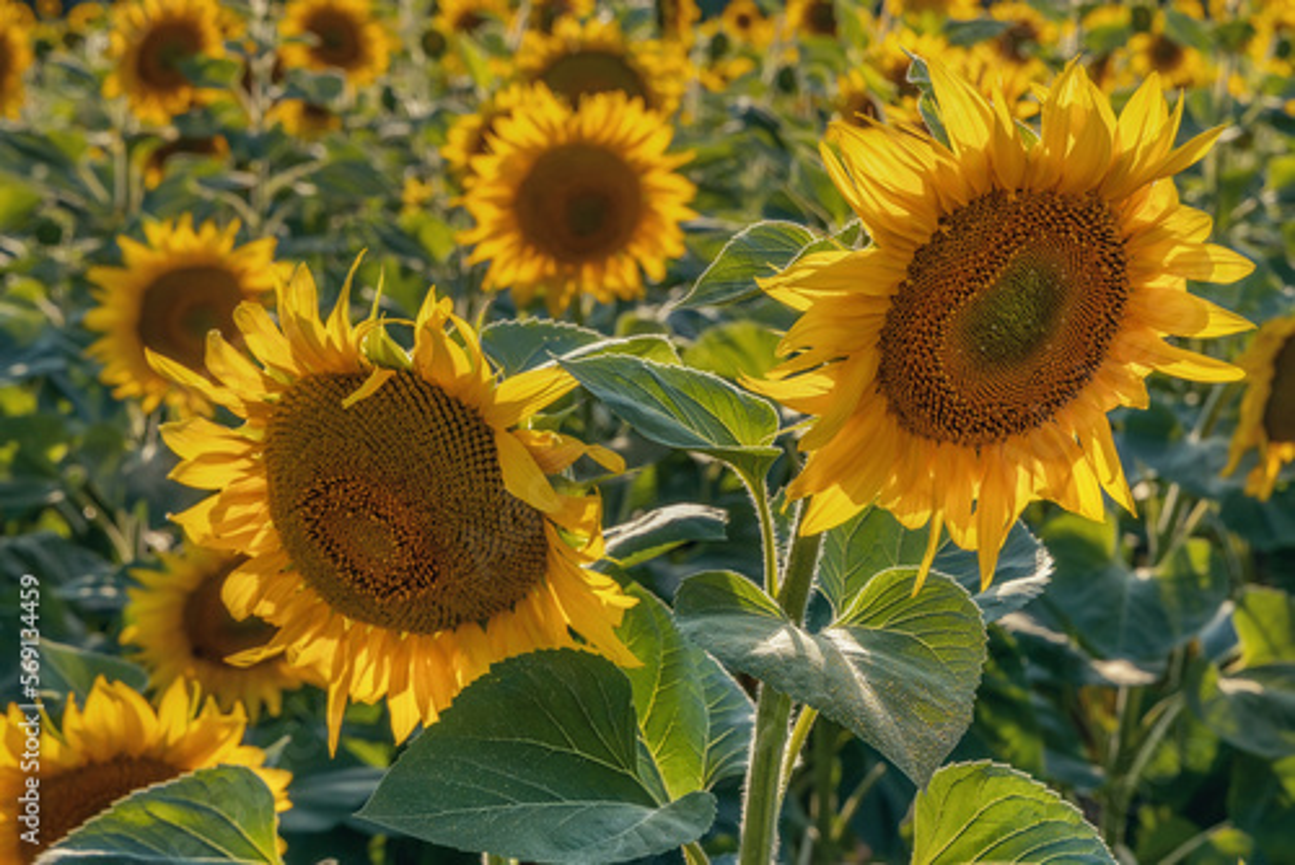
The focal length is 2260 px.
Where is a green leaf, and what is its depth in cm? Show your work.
Position in the image: (855, 659)
Endpoints: (677, 607), (975, 692)
Span in pixels = √((975 - 677)² + (692 - 607)²) = 310 px
Physical span ≈ 11.5 cm
Depth = focal length × physical span / span in pixels = 2260 × 11.5 / 310 = 83.8 cm
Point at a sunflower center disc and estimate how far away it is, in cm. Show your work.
Position in the image: (400, 506)
Endpoints: (278, 407), (516, 602)
Span in pixels = √((516 - 278)² + (602 - 407)²) = 308 px
Physical span ≈ 13.0 cm
Depth = focal length × physical span / span in pixels = 2260 × 13.0 / 308 = 95.4 cm
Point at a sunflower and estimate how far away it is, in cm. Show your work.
Position in the image: (995, 312)
Endpoints: (819, 529), (1161, 94)
Span in pixels = √((1161 - 819)² + (529 - 94)²) = 553 px
Physical span ≈ 22.1 cm
Depth = focal length × physical span / span in pixels = 2260 × 22.1 / 553 = 90.3 cm
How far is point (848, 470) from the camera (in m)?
0.897
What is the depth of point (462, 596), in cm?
97.5
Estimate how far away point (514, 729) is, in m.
0.902
